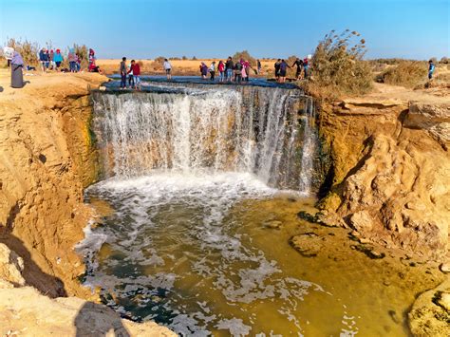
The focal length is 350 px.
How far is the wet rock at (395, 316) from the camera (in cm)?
683.2
